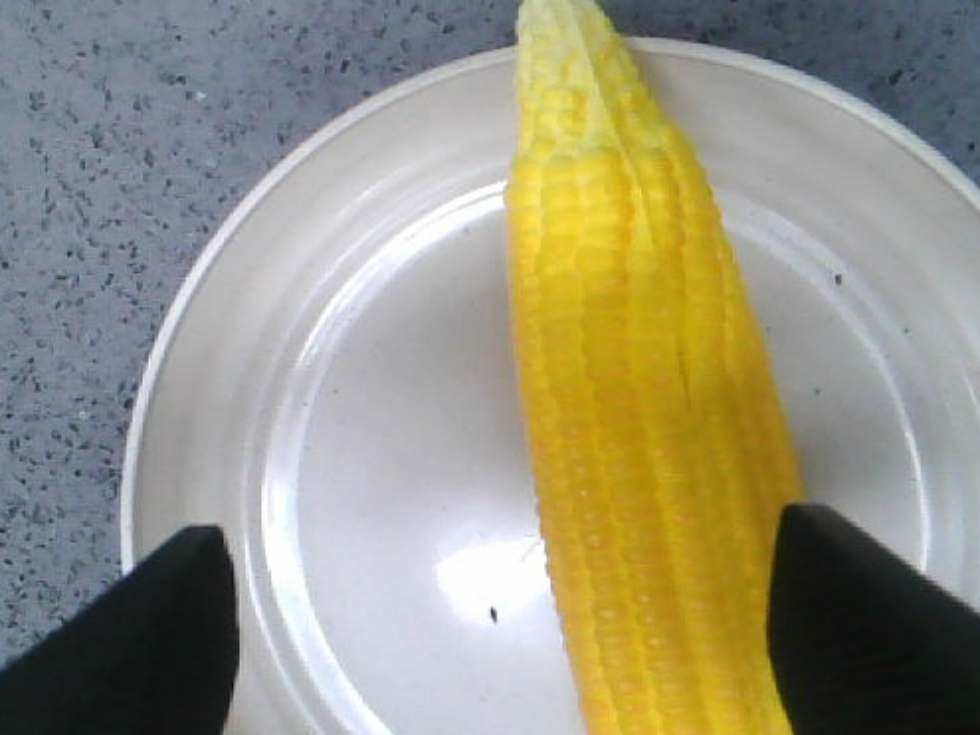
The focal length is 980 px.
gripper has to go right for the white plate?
no
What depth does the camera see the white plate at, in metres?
0.218 metres
